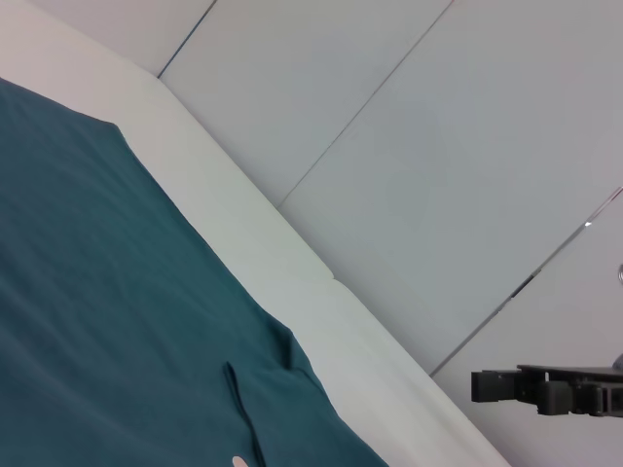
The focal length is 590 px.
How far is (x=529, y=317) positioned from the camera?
2.677ft

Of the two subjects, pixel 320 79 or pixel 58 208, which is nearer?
pixel 58 208

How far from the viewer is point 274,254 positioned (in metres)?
0.778

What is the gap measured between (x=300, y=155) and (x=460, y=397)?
1.528 ft

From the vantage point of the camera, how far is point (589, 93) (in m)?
0.810

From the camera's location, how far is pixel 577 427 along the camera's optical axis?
768 millimetres

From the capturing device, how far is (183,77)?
3.748ft

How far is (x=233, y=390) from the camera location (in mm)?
422

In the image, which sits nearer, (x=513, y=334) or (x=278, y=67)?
(x=513, y=334)

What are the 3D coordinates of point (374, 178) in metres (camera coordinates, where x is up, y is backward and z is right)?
(0.094, -0.946, 0.110)

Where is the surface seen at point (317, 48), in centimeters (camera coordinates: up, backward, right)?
(32.3, -101.5, 2.1)

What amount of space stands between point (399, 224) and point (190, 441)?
2.054 feet

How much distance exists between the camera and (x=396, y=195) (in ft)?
3.033

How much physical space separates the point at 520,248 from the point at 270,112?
485 millimetres

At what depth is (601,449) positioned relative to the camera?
753mm

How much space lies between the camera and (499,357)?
0.825 metres

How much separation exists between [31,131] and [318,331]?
351mm

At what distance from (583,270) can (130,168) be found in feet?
1.932

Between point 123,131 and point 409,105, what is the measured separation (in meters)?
0.440

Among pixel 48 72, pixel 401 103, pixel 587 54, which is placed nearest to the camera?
pixel 48 72

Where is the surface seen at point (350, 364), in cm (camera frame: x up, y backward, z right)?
(-14.0, -64.8, 5.0)

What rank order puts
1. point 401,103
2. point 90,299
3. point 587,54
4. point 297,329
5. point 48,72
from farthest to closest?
1. point 401,103
2. point 587,54
3. point 48,72
4. point 297,329
5. point 90,299

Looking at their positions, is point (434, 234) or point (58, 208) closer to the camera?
point (58, 208)
